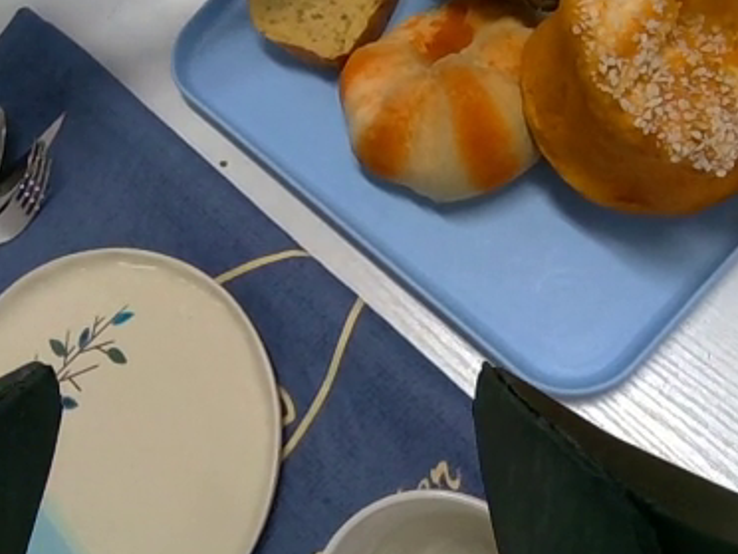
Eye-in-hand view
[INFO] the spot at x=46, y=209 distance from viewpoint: 44 centimetres
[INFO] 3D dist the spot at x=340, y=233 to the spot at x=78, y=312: 15 centimetres
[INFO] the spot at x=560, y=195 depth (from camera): 36 centimetres
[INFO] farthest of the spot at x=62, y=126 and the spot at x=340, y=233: the spot at x=62, y=126
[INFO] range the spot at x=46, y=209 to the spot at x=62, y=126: 5 centimetres
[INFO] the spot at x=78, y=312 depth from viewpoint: 41 centimetres
